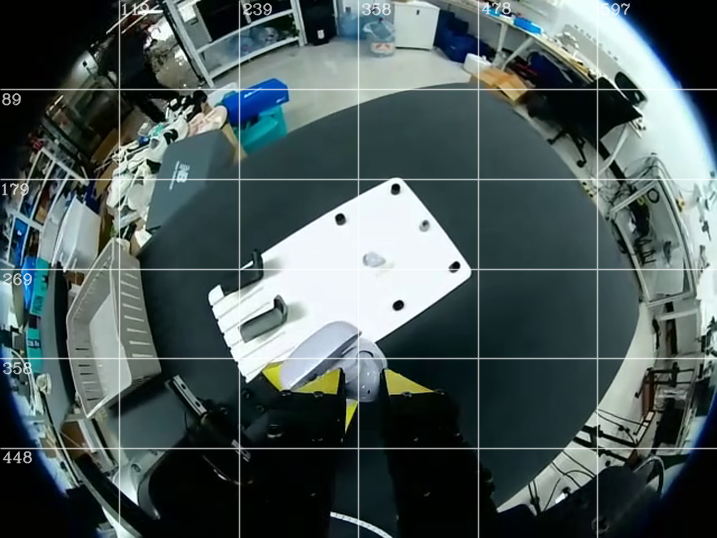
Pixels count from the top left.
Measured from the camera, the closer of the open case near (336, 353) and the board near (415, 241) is the open case.
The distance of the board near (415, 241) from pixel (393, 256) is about 3.2 cm.
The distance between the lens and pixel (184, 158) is 47.3 cm.
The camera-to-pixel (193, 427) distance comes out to 10.0 cm.
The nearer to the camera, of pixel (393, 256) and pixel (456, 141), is pixel (393, 256).
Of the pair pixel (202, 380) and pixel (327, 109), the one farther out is pixel (327, 109).
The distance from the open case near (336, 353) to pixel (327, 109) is 176.9 cm.
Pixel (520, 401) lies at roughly 23.5 cm from the camera.
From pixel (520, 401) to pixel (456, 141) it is 40.0 cm.
